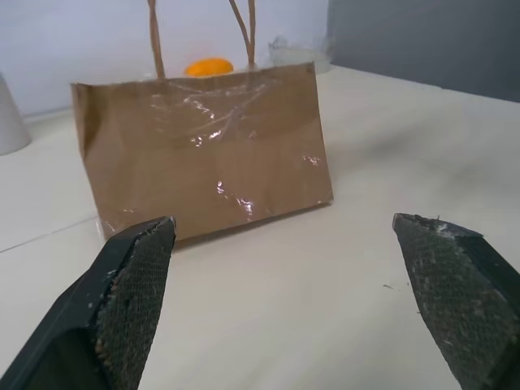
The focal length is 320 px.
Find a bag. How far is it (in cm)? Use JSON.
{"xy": [223, 152], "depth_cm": 27.7}
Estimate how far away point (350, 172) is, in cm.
35.5
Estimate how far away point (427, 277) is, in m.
0.083
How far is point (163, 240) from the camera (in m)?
0.093
